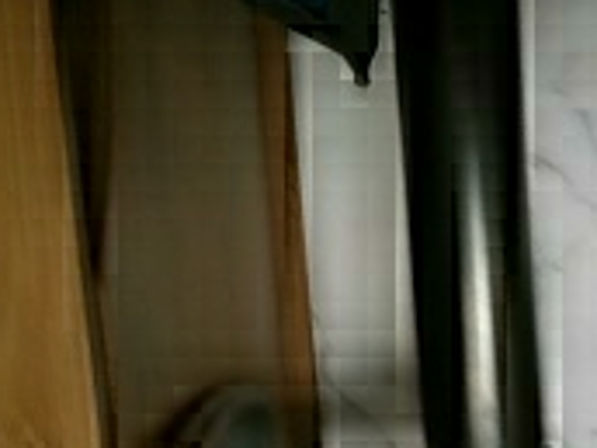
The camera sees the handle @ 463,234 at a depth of 17.1 cm.
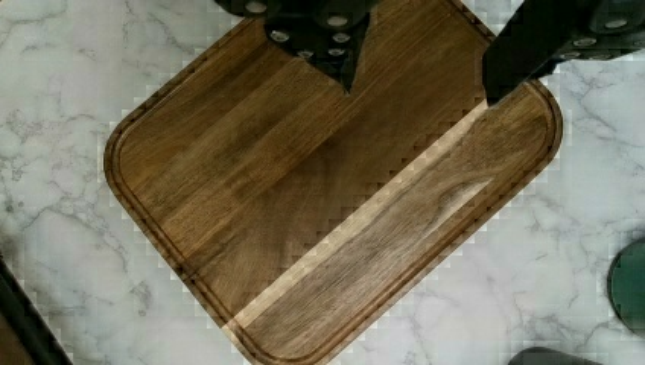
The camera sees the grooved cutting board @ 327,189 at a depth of 45.7 cm.
